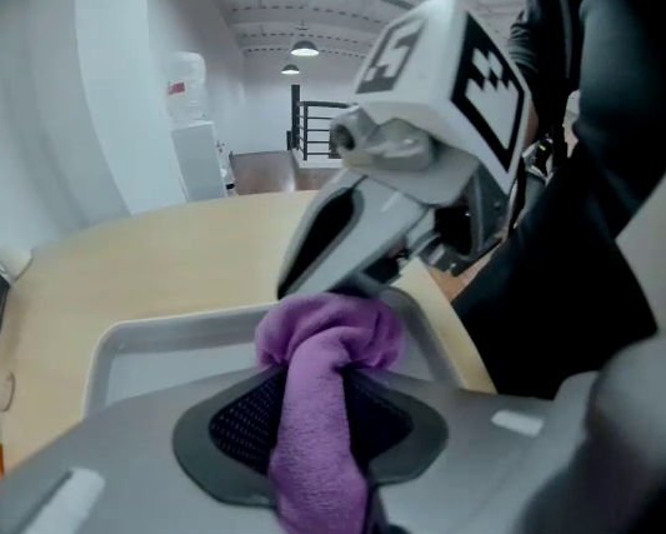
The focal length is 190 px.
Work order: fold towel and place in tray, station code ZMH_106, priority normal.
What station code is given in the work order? ZMH_106
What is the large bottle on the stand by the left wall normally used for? It holds drinking water for a water dispenser.
Work out how much farther the spot at pixel (279, 129) lies from the camera than the spot at (334, 333) does. Report lengths in mm. It's 3272 mm farther away.
Please report the distance between the lens and the spot at pixel (451, 345). Report lengths in mm. Looks like 156 mm.
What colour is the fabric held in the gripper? Purple
distance from camera to the spot at pixel (361, 253) (mm)? The spot at pixel (361, 253) sits about 90 mm away.
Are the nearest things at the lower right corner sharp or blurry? Blurry
Camera distance of the spot at pixel (194, 303) (mm)? The spot at pixel (194, 303) sits about 151 mm away.
